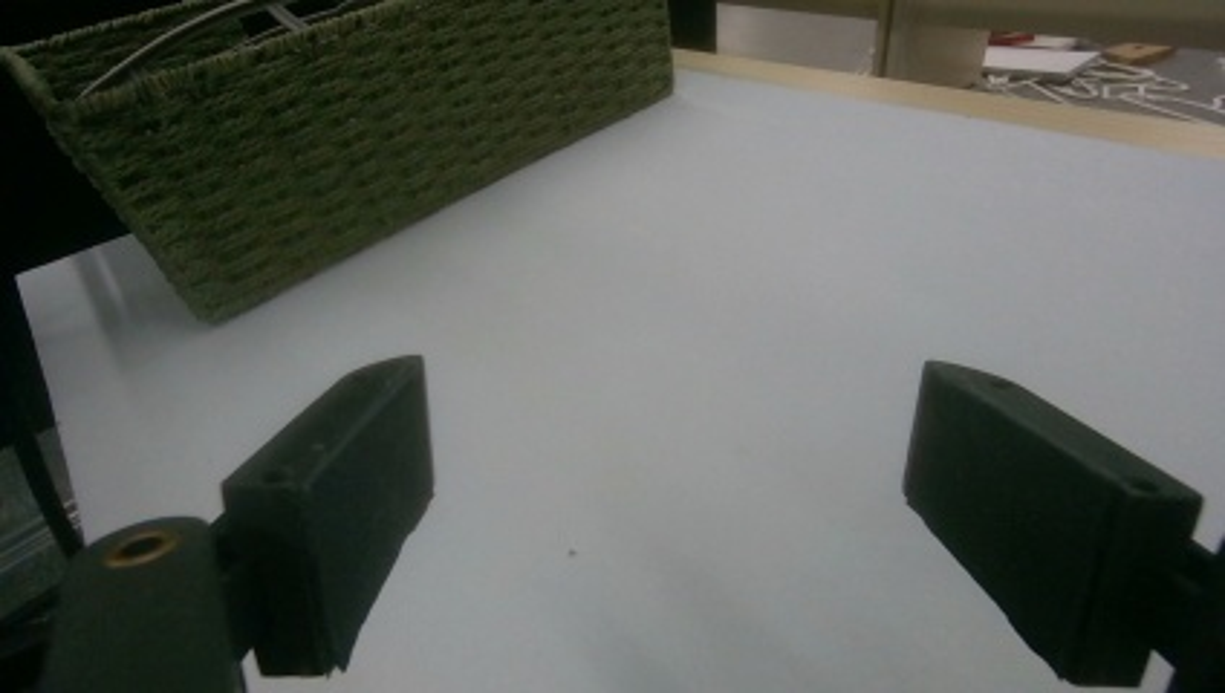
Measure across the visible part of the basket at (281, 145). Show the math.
Real size ≈ 37.0 cm
Edge pixels: (100, 188), (667, 38)
Size in the image = √((667 - 100)² + (188 - 38)²) = 587 px
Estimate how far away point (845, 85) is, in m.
0.507
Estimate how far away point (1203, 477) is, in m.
0.195
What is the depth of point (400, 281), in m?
0.351
